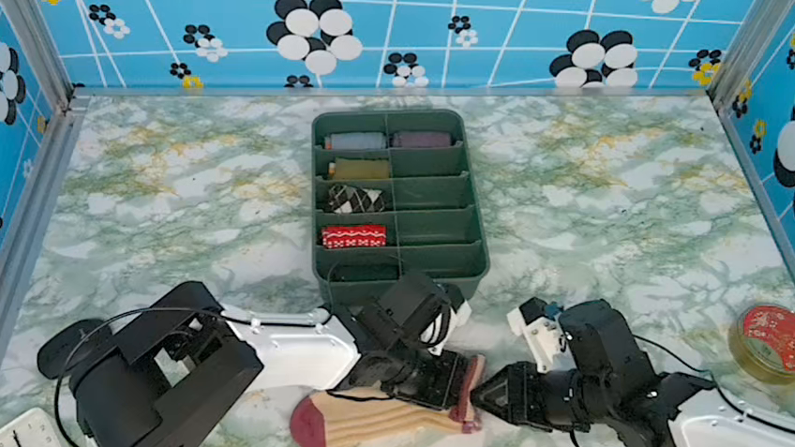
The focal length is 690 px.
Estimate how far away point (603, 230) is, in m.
1.043
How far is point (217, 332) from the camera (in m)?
0.531
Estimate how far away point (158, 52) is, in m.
1.199
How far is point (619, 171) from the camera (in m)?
1.116
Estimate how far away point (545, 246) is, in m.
1.026
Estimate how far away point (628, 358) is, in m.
0.693
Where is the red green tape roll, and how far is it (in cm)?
(780, 337), 89.5 cm
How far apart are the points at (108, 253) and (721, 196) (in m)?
0.948
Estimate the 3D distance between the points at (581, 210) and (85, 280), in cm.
75.0
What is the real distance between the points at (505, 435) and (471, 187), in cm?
33.3
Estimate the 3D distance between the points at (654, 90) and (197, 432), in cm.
105.9
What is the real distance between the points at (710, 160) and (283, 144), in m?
0.701
